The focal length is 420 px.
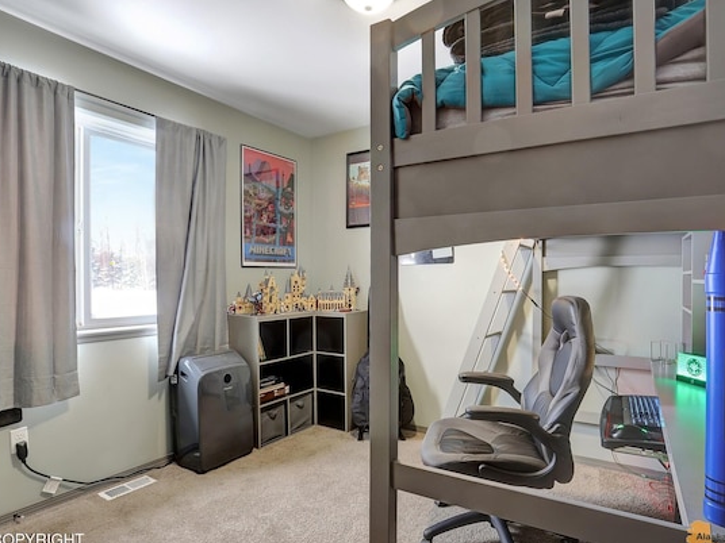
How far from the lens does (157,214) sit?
252 centimetres

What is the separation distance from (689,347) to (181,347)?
2.80 metres

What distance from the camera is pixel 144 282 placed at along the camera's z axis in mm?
2586

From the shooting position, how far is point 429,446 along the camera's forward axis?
5.24 ft

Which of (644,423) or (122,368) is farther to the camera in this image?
(122,368)

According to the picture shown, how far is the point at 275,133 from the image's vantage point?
11.2 feet

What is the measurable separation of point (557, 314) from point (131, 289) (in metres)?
2.36

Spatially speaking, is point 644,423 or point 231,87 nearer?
point 644,423

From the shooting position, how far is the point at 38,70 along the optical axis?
208 centimetres

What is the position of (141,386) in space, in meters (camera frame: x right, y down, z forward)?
(-1.31, 0.69, 2.50)

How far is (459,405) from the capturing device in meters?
2.74

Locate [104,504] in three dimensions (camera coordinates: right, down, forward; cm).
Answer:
(-129, 117, 210)

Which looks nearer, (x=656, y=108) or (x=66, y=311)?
(x=656, y=108)

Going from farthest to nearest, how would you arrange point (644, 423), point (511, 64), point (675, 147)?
point (644, 423) > point (511, 64) > point (675, 147)

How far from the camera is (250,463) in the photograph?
257 cm

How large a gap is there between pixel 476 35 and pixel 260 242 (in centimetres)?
264

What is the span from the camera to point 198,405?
2.45 meters

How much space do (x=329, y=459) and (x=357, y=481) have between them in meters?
0.35

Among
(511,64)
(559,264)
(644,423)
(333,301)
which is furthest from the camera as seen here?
(333,301)

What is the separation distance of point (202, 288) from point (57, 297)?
31.7 inches

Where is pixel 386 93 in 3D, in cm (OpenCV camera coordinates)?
(5, -40, 95)

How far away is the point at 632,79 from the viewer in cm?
72

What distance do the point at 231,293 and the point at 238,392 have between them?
0.74 m
